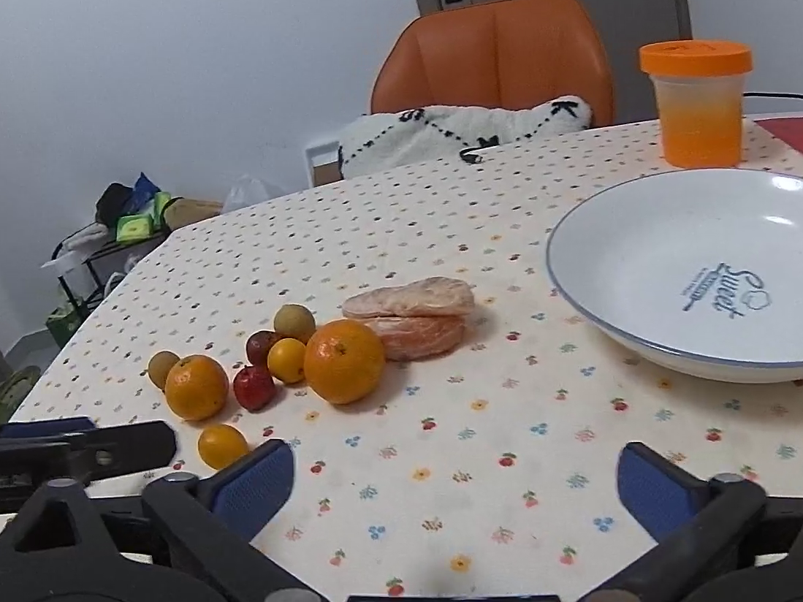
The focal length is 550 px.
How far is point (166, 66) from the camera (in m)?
1.550
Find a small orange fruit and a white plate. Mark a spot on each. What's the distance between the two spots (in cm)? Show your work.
Small orange fruit: at (343, 355), depth ~ 25.7 cm
White plate: at (740, 276), depth ~ 27.9 cm
Gap in the image plane ~ 21.8 cm
Depth gap = 27.9 - 25.7 = 2.2 cm
Distance = sqrt(gap in the image plane**2 + depth gap**2) = sqrt(21.8**2 + 2.2**2) = 21.9 cm
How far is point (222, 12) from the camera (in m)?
1.472
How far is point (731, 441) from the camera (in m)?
0.198
